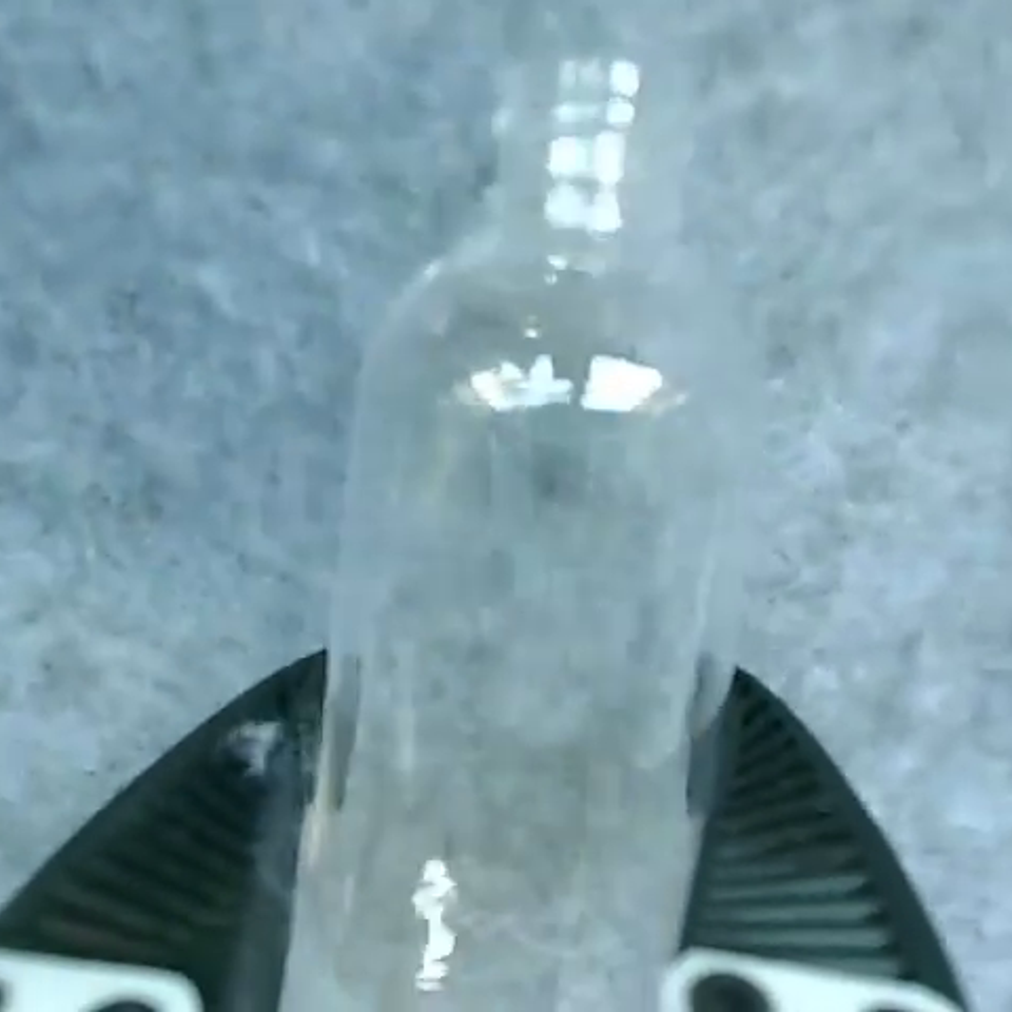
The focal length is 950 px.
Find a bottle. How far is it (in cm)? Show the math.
Location: (534, 623)
Edge pixels: (346, 501), (735, 551)
Span in the image = sqrt((735 - 346)^2 + (551 - 501)^2) = 392 px
Physical span: about 5.0 cm
Depth = focal length * physical span / span in the image = 950 * 5.0 / 392 = 12.1 cm
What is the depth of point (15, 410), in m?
0.118
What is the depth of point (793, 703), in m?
0.133
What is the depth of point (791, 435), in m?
0.118
